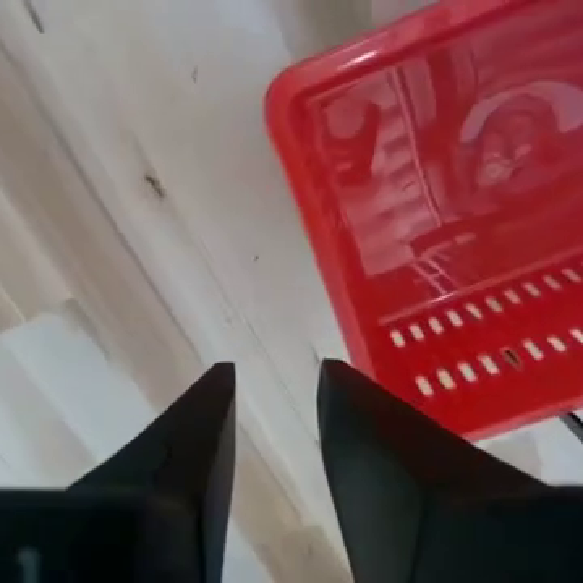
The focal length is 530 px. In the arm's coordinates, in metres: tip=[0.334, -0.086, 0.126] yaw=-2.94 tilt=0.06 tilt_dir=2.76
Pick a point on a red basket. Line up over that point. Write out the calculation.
Red basket: at (514, 211)
Spot straight below the gripper: (237, 217)
Offset right in the image ≈ 0.111 m
Offset up in the image ≈ 0.009 m
Image right, in the arm's axes = (cos(yaw), sin(yaw)) = (cos(-2.94), sin(-2.94)) = (-0.980, -0.200)
Image up, in the arm's axes = (-sin(yaw), cos(yaw)) = (0.200, -0.980)
Move = offset right × image right + offset up × image up = 0.111 × (-0.980, -0.200) + 0.009 × (0.200, -0.980) = (-0.107, -0.031) m
Goal = tip + move = (0.334, -0.086) + (-0.107, -0.031) = (0.227, -0.117) m
Length of the move = √((-0.107)² + (-0.031)²) = 0.111 m
Lined up to begin with (within 0.02 m)? 0.111 ≥ 0.02, so no
